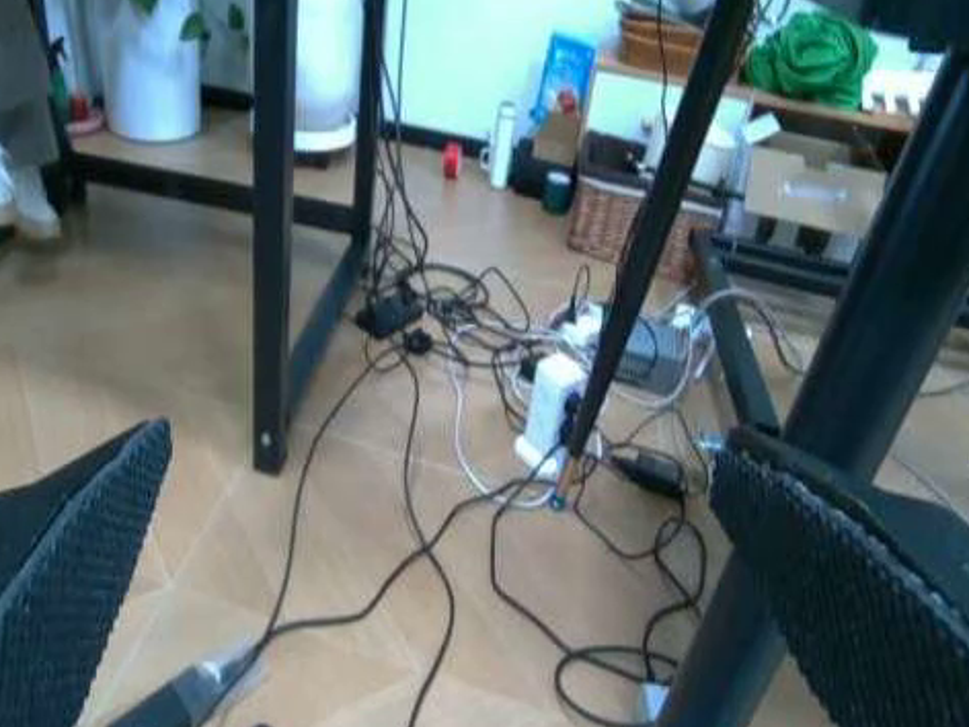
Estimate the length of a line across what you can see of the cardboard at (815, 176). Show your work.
True span ≈ 24.9 cm
Edges: (804, 223), (825, 140)
Span in pixels = √((825 − 804)² + (223 − 140)²) = 86 px
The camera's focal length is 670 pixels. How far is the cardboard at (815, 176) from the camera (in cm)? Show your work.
Distance from the camera = focal length × true span ÷ span in pixels = 670 × 24.9 ÷ 86 = 194.0 cm
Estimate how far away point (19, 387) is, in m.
1.327
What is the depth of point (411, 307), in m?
1.678
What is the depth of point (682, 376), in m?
1.540
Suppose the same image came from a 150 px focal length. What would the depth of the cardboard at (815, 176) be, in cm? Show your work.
Distance from the camera = focal length × true span ÷ span in pixels = 150 × 24.9 ÷ 86 = 43.4 cm
